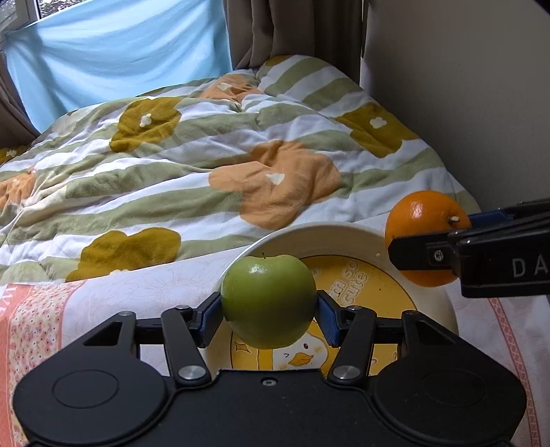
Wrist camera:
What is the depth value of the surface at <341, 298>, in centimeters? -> Maybe 20.9 centimeters.
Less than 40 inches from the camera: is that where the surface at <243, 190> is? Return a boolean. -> True
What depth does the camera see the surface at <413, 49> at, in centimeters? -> I'd estimate 71.7 centimeters.
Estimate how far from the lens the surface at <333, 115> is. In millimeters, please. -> I'd say 761 millimeters.
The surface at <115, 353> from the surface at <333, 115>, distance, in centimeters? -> Looks like 82.9 centimeters.
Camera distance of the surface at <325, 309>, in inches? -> It's about 4.6 inches away.
